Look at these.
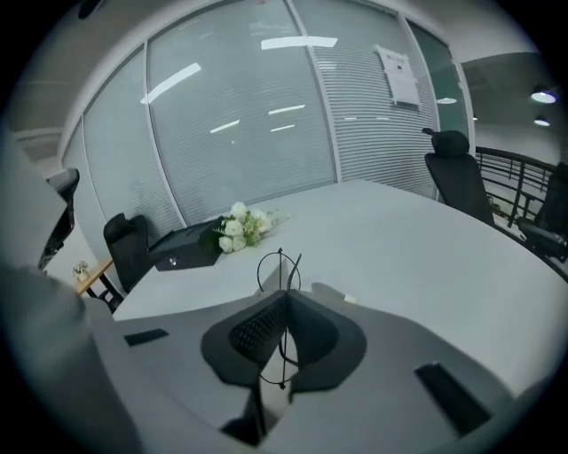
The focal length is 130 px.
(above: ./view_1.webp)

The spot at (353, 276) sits 18.7 cm from the camera.
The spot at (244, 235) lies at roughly 32.9 cm from the camera.
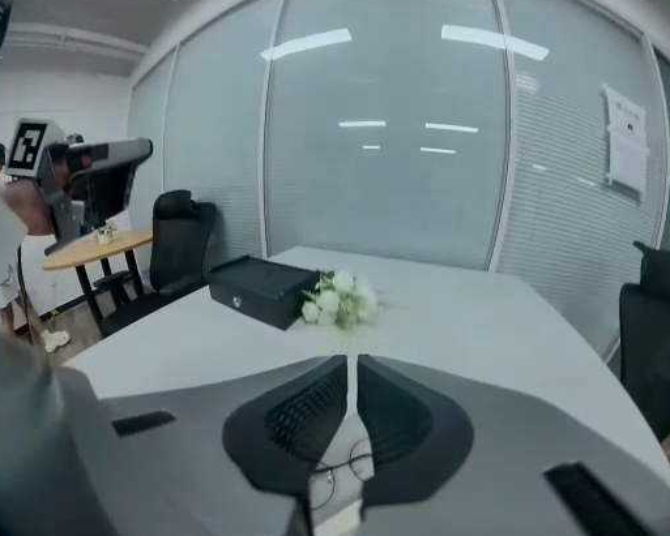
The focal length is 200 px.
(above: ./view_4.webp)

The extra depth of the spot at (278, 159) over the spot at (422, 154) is 21.9 cm.
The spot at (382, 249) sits 83.1 cm from the camera.
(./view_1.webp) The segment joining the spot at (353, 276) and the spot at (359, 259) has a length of 4.0 cm.
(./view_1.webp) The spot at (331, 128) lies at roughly 65.2 cm from the camera.
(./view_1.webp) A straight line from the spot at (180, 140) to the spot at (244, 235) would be 82.3 cm long.
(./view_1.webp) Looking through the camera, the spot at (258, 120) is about 62.5 cm away.
